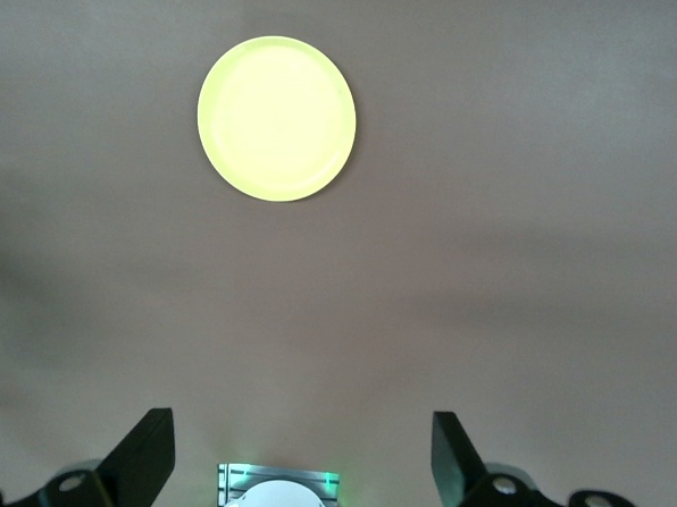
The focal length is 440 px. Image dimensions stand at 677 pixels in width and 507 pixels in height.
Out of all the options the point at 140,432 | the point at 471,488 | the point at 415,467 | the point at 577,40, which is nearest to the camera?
the point at 471,488

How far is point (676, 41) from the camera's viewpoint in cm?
49.5

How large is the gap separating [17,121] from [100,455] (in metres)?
0.505

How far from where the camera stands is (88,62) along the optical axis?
51.2cm

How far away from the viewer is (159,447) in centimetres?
13.7

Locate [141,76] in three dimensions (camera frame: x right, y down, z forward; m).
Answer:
(-0.231, -0.208, 0.516)

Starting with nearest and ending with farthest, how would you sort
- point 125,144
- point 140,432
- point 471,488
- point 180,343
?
point 471,488
point 140,432
point 125,144
point 180,343

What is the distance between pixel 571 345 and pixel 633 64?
0.361 m

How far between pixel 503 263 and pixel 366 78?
0.291m

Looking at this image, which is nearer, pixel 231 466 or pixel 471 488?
pixel 471 488

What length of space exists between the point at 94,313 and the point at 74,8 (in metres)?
0.381

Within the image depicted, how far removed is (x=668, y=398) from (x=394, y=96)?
0.584 metres

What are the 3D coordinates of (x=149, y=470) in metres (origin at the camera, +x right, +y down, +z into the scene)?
(-0.056, 0.065, 0.128)

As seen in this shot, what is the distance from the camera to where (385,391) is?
63.8 cm

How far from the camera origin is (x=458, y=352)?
0.616 m

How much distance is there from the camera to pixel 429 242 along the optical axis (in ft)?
1.867

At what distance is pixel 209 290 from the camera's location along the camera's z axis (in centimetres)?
59.6

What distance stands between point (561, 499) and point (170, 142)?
79.0 cm

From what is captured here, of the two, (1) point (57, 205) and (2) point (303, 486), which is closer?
(1) point (57, 205)

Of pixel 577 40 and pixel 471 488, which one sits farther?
pixel 577 40

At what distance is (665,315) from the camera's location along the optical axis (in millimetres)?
593

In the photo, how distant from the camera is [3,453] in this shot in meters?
0.684

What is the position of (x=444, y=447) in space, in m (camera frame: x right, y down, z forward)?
(0.031, 0.057, 0.127)
